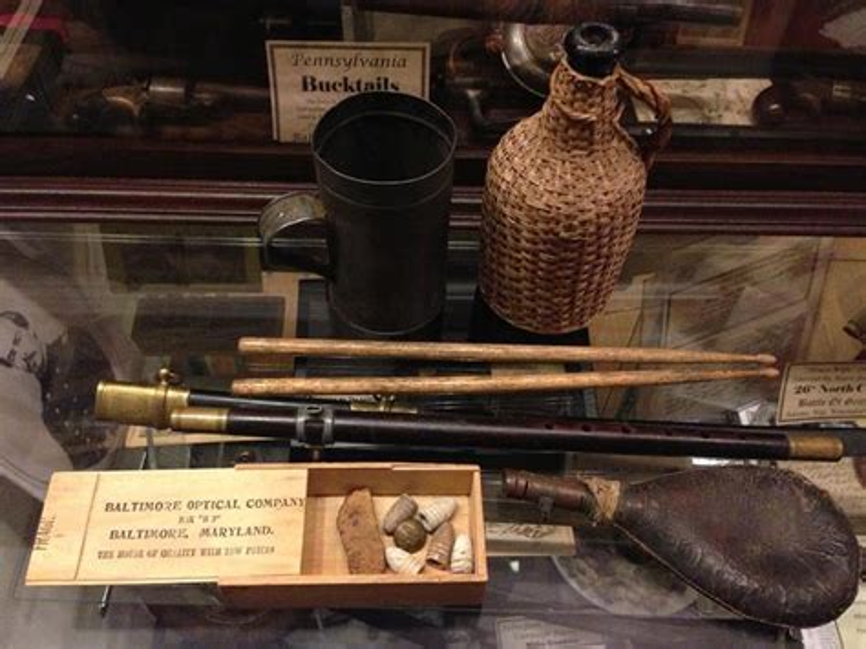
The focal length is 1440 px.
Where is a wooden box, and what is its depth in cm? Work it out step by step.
Location: (249, 532)
Opposite edges: (37, 532), (483, 536)
Size in the image = √((483 - 37)² + (536 - 532)²) = 446 px
Actual size ≈ 31.6 cm
Depth = focal length · actual size / size in the image = 1440 · 31.6 / 446 = 102.0 cm
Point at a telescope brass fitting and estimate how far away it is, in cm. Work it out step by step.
Location: (141, 401)
Opposite edges: (95, 404), (189, 397)
Size in the image = √((189 - 95)² + (404 - 397)²) = 94 px
Actual size ≈ 6.9 cm
Depth = focal length · actual size / size in the image = 1440 · 6.9 / 94 = 105.7 cm
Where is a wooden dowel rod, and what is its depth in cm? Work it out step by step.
Location: (481, 383)
Opposite edges: (232, 390), (777, 375)
Size in the image = √((777 - 232)² + (390 - 375)²) = 545 px
Actual size ≈ 40.8 cm
Depth = focal length · actual size / size in the image = 1440 · 40.8 / 545 = 107.8 cm
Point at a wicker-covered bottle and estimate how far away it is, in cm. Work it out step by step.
Location: (567, 192)
Opposite edges: (527, 328), (611, 28)
Size in the image = √((611 - 527)² + (328 - 28)²) = 312 px
Actual size ≈ 22.5 cm
Depth = focal length · actual size / size in the image = 1440 · 22.5 / 312 = 103.8 cm
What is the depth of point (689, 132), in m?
1.23
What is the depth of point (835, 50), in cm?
122.0
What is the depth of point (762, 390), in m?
1.17
